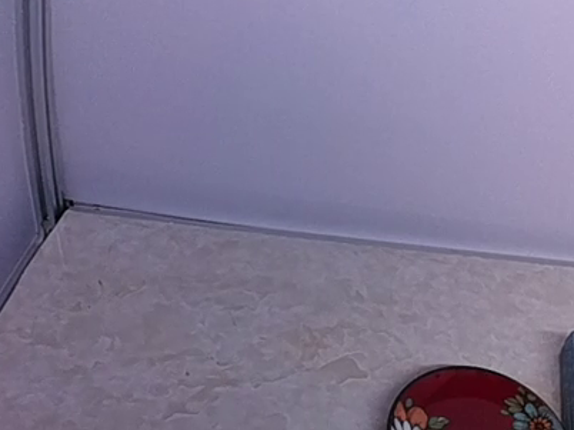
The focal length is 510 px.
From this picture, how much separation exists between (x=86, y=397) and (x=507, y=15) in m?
0.526

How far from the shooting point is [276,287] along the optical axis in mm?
507

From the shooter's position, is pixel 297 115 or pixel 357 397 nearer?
pixel 357 397

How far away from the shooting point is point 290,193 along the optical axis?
577 mm

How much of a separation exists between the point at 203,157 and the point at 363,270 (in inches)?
8.51

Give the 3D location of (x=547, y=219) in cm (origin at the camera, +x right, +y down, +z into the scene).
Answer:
(33.1, 0.4, 58.5)

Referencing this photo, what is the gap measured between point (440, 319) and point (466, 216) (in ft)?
0.510

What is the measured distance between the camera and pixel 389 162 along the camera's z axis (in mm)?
551

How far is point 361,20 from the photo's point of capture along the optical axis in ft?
1.525

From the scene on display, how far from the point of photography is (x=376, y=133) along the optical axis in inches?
20.93

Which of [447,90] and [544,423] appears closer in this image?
[544,423]

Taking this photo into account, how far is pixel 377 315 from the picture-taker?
0.490 metres

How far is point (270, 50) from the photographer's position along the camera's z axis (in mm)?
486

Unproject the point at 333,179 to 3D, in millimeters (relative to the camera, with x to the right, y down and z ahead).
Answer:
(52, -40, 565)

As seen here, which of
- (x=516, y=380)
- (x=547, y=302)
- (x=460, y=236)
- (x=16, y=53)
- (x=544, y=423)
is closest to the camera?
(x=544, y=423)

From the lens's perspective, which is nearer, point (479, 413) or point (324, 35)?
point (479, 413)

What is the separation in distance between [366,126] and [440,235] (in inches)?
6.94

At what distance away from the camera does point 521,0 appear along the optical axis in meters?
0.440

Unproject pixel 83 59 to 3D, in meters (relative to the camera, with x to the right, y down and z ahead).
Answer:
(-0.218, -0.163, 0.491)

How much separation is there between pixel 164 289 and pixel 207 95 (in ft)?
0.661

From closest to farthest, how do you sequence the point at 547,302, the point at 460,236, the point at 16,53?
the point at 16,53 < the point at 547,302 < the point at 460,236

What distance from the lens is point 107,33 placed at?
0.477m

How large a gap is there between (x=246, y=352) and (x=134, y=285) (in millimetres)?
137
